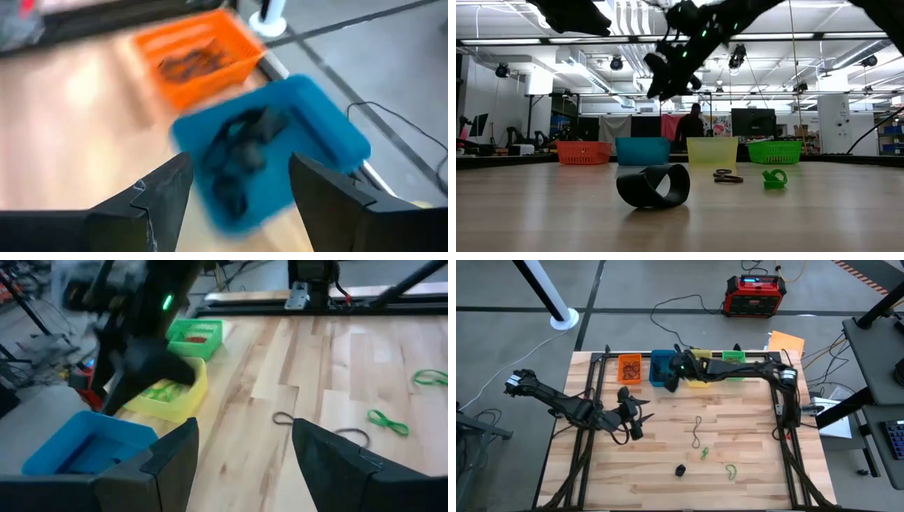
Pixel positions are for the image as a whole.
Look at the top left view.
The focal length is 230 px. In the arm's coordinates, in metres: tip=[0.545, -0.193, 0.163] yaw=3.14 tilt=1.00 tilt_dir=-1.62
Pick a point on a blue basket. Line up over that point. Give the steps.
Blue basket: at (329, 133)
Where the gripper would land: (223, 232)
Error right in the image: about 0.129 m
Error up in the image: about 0.106 m
Image right, in the arm's axes = (cos(yaw), sin(yaw)) = (cos(3.14), sin(3.14)) = (-1.000, 0.002)
Image up, in the arm's axes = (-sin(yaw), cos(yaw)) = (-0.002, -1.000)
Move = error right * image right + error up * image up = 0.129 * (-1.000, 0.002) + 0.106 * (-0.002, -1.000) = (-0.129, -0.106) m
New position = tip + move = (0.545, -0.193) + (-0.129, -0.106) = (0.416, -0.299) m
Distance to move = sqrt((-0.129)^2 + (-0.106)^2) = 0.167 m
Lined up before moving (within 0.02 m)? 0.167 >= 0.02, so no
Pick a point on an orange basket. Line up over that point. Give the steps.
Orange basket: at (196, 52)
Where the gripper would land: (223, 232)
Error right in the image: about -0.044 m
Error up in the image: about 0.257 m
Image right, in the arm's axes = (cos(yaw), sin(yaw)) = (cos(3.14), sin(3.14)) = (-1.000, 0.002)
Image up, in the arm's axes = (-sin(yaw), cos(yaw)) = (-0.002, -1.000)
Move = error right * image right + error up * image up = -0.044 * (-1.000, 0.002) + 0.257 * (-0.002, -1.000) = (0.043, -0.257) m
New position = tip + move = (0.545, -0.193) + (0.043, -0.257) = (0.588, -0.450) m
Distance to move = sqrt(0.043^2 + (-0.257)^2) = 0.261 m
Lined up before moving (within 0.02 m)? 0.261 >= 0.02, so no
